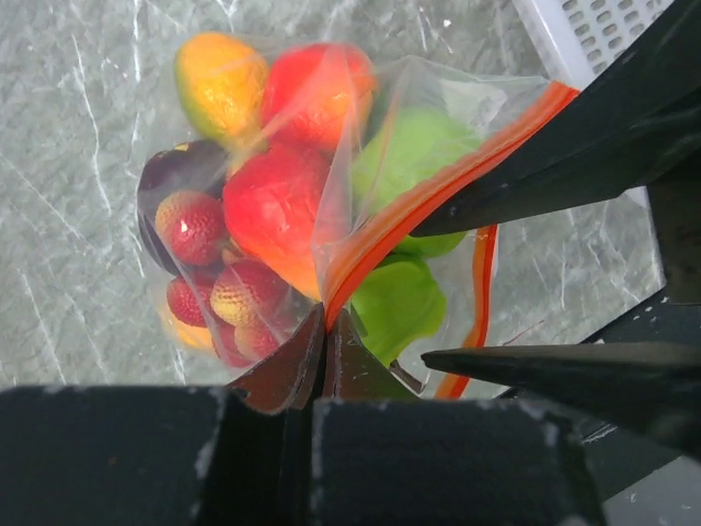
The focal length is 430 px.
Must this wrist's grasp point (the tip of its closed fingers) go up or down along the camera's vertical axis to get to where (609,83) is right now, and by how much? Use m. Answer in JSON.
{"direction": "up", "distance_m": 0.057}

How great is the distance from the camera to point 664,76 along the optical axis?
82mm

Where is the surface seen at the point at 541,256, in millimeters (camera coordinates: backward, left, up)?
(-325, -147, 7)

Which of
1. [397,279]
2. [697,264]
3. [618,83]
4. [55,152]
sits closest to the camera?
[618,83]

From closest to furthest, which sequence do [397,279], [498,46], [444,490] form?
[444,490], [397,279], [498,46]

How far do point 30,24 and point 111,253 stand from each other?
0.177 metres

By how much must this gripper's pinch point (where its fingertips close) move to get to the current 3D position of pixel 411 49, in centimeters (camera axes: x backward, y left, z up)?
(-15.5, -5.0, 17.2)

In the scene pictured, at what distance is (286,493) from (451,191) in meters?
0.099

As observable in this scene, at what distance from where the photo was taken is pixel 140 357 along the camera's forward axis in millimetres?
356

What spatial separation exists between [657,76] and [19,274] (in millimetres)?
428

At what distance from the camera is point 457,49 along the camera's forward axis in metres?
0.303

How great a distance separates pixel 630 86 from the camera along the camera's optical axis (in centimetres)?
8.8

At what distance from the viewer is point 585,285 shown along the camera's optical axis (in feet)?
1.073

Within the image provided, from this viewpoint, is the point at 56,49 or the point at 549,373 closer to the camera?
the point at 549,373

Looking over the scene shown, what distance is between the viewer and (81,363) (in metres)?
0.360

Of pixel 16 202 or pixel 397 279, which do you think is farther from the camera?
pixel 16 202

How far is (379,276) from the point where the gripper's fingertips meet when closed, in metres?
0.057

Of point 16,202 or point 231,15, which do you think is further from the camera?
point 16,202

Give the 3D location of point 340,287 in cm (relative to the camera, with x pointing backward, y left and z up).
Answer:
(-12.8, 0.3, -0.7)

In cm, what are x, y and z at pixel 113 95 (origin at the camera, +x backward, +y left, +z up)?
(-32.1, 17.8, 12.9)

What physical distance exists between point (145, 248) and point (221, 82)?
0.521ft

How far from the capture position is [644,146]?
9.1 centimetres

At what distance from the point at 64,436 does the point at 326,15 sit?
333 millimetres

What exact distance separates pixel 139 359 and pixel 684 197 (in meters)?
0.372

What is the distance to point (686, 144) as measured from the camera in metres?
0.090

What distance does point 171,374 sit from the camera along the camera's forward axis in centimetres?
35.7

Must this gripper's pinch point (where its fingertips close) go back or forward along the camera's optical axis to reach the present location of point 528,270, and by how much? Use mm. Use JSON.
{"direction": "forward", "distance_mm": 178}
